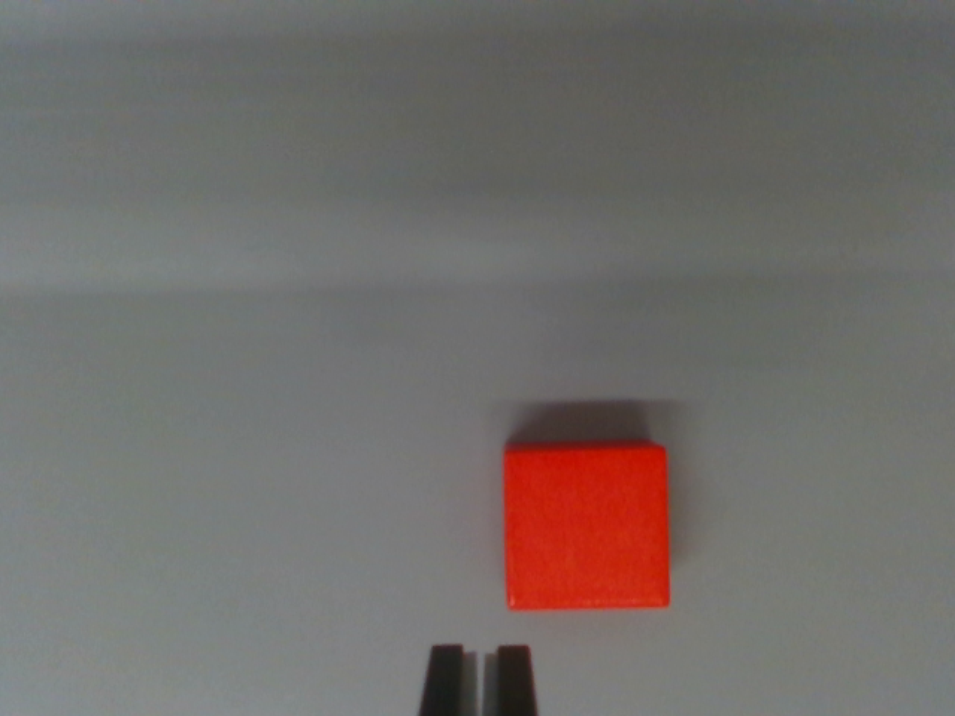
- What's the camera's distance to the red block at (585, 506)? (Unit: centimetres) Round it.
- 25 centimetres or so.
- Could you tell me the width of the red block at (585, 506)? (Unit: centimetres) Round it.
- Looks like 4 centimetres.
